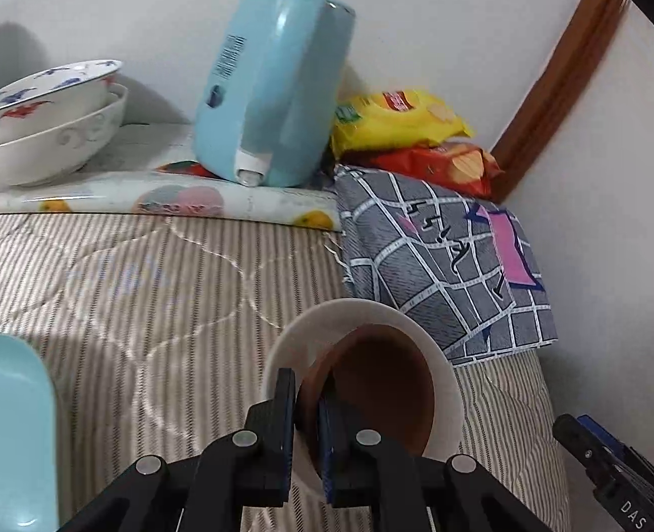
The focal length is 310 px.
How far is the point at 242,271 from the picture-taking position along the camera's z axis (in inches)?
9.37

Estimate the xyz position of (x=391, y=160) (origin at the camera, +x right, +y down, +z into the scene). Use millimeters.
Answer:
(77, -125, 349)

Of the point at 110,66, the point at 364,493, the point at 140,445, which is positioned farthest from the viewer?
the point at 110,66

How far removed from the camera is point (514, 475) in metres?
0.203

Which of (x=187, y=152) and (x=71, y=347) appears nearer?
(x=71, y=347)

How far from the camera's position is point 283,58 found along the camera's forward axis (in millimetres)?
165

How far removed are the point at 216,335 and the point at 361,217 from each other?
0.141 meters

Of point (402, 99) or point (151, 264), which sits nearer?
point (151, 264)

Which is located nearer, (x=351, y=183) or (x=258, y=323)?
(x=258, y=323)

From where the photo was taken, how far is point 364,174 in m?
0.266

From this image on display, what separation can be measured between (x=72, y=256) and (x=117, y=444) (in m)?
0.153

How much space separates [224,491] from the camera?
0.051m

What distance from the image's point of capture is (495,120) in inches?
17.53

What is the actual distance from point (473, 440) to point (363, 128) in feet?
1.080

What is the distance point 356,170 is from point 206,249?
0.147 meters

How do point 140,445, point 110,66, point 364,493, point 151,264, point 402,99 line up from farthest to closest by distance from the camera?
1. point 402,99
2. point 110,66
3. point 151,264
4. point 140,445
5. point 364,493

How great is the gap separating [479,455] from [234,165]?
13.26 inches

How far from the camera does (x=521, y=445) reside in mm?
226

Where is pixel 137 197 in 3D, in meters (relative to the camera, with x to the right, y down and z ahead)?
(-0.155, -0.061, 0.219)

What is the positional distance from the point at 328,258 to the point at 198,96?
0.922 feet

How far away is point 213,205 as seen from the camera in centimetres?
24.3

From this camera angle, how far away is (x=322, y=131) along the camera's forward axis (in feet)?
0.949

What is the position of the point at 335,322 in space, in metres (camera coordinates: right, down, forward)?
(0.005, 0.032, 0.171)
